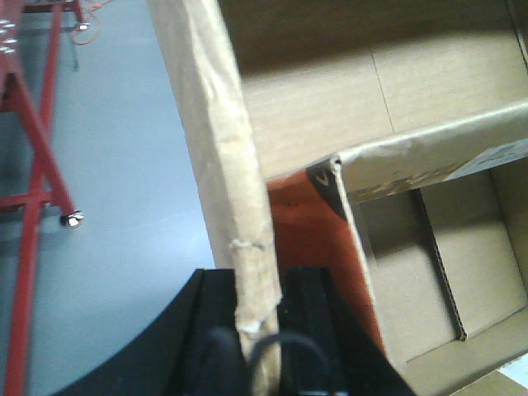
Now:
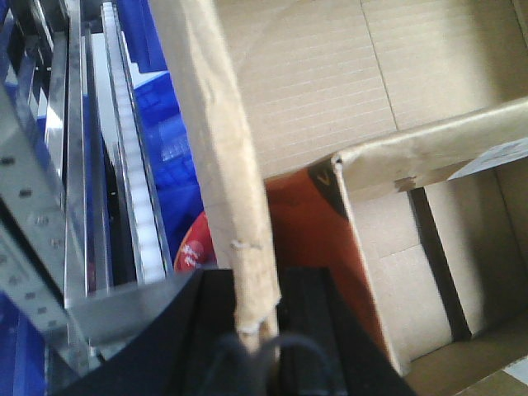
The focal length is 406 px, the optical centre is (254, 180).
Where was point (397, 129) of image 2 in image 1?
[410, 124]
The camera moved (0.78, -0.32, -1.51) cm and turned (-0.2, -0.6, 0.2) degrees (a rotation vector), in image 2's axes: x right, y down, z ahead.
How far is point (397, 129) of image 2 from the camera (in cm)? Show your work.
Same point in image 1: (410, 124)
Lens distortion: small
Corrected for the turn = (410, 124) rotated by (0.2, 0.6, -0.2) degrees = (415, 122)
Disparity in x = 415 - 397 = 18 px
Pixels from centre = 415 - 254 = 161 px
Depth = (focal length * move right - pixels from centre * move ahead) / disparity = (406 * 0.78 - 161 * (-1.51)) / 18 = (316.68 - (-243.11)) / 18 = 559.79 / 18 = 31.1 cm
